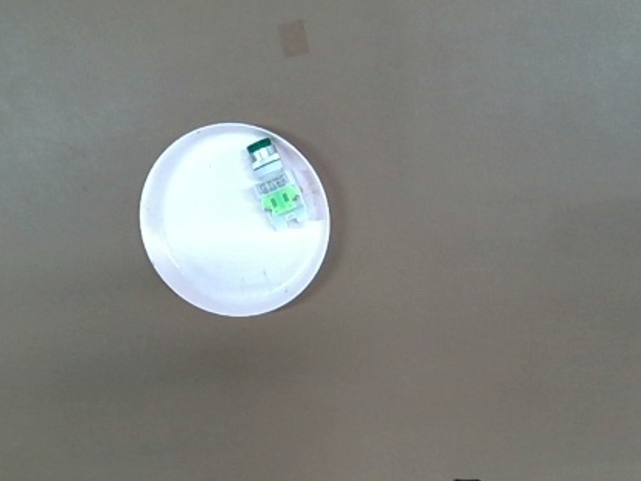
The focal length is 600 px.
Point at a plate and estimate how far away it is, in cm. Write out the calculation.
Location: (212, 243)
Edges: (235, 123), (235, 315)
Apparent span = 315 - 123 = 192 px
Actual span: about 18.5 cm
Depth = focal length * actual span / apparent span = 600 * 18.5 / 192 = 57.8 cm
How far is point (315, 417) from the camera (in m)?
0.616
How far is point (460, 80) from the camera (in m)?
0.527
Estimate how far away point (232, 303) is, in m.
0.592
